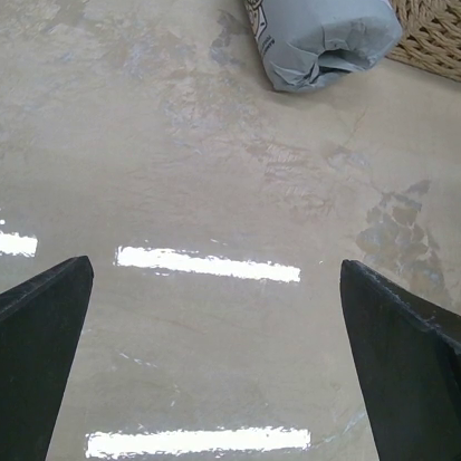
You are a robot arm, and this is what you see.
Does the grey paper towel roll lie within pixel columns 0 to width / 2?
no
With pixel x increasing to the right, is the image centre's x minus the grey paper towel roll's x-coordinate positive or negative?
negative
